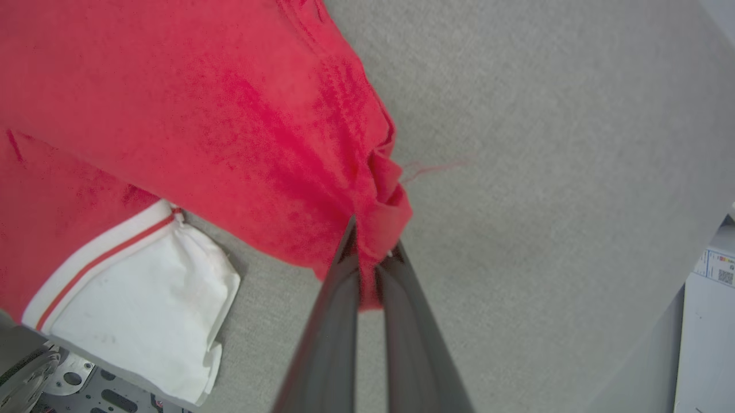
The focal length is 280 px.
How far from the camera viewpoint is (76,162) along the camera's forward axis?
154mm

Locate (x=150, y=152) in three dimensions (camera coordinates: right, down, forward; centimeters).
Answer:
(-11.8, -2.8, 15.2)

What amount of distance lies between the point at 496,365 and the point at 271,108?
0.24 m

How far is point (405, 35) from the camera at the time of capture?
16.3 centimetres

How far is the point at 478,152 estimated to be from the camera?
0.18 m

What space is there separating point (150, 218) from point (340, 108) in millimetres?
125

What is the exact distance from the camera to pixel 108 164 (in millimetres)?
151

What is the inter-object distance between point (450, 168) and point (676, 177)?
0.637 feet

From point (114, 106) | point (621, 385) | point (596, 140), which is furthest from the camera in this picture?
point (621, 385)

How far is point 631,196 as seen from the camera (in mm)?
204

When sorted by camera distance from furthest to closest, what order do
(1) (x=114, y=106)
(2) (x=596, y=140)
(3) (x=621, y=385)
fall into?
(3) (x=621, y=385), (2) (x=596, y=140), (1) (x=114, y=106)

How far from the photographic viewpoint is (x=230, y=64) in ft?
0.49

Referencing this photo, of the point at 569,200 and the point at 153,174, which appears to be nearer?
the point at 153,174

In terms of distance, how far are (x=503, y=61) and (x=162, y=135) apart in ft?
0.67

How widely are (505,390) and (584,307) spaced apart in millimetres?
91

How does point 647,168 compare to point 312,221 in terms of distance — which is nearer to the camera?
point 312,221

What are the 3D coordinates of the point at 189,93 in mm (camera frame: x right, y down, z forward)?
(-95, -59, 150)

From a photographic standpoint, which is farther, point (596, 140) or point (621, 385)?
point (621, 385)

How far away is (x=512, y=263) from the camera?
197mm

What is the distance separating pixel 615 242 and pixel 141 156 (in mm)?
324

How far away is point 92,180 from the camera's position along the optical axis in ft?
0.51

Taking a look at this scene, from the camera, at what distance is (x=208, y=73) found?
14.9 centimetres

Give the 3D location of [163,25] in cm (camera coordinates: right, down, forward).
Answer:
(-10.5, -9.3, 14.2)
